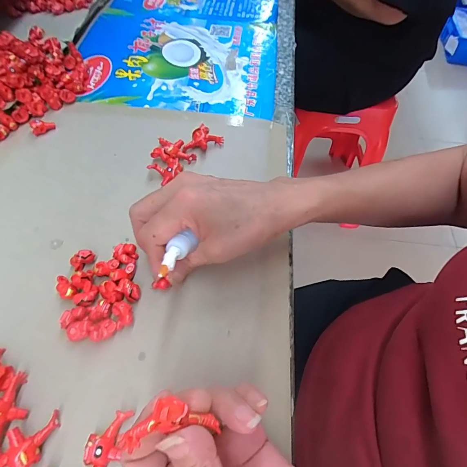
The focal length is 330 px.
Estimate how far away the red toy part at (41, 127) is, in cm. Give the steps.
Edge pixels: (29, 126), (55, 126)
Actual size: about 3.0 cm
Size in the image = 55 - 29 = 26 px
Distance = focal length * actual size / size in the image = 330 * 3.0 / 26 = 38.1 cm
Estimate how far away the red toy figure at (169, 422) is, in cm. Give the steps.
Edge pixels: (117, 445), (219, 421)
Actual size: about 5.2 cm
Size in the image = sqrt((219 - 117)^2 + (445 - 421)^2) = 105 px
Distance = focal length * actual size / size in the image = 330 * 5.2 / 105 = 16.3 cm
